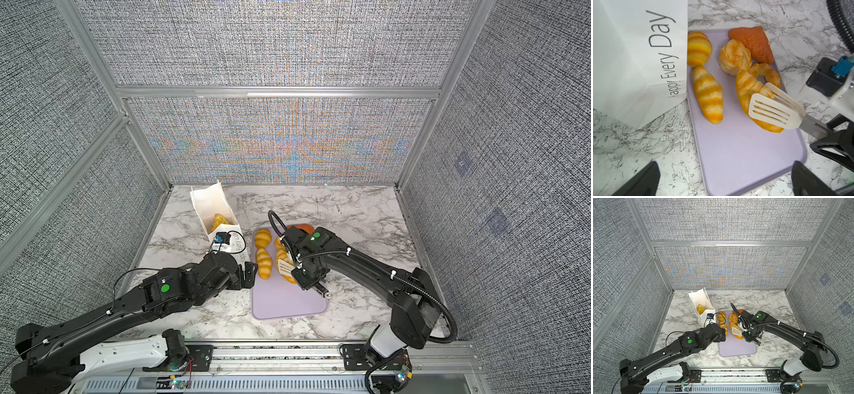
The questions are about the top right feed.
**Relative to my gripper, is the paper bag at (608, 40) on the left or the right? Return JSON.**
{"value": "left"}

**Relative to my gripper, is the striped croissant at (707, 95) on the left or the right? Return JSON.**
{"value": "left"}

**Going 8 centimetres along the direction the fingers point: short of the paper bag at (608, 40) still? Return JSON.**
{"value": false}

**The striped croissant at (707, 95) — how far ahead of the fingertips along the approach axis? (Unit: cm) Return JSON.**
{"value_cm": 19.7}

